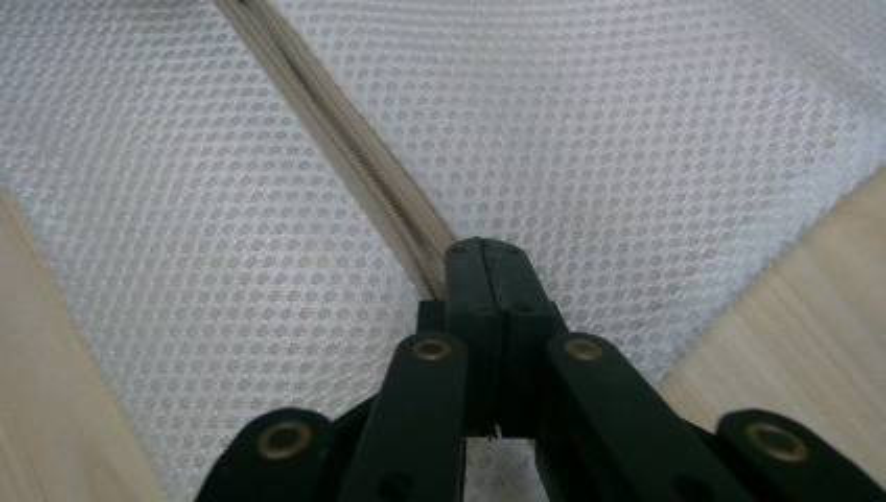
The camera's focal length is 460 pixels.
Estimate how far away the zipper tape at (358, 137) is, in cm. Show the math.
True size: about 1.4 cm
Opposite edges: (324, 151), (367, 121)
Apparent size = sqrt((367 - 324)^2 + (151 - 121)^2) = 52 px
Depth = focal length * true size / apparent size = 460 * 1.4 / 52 = 12.4 cm
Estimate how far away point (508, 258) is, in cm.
8.6
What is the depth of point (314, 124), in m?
0.125
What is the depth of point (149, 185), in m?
0.121
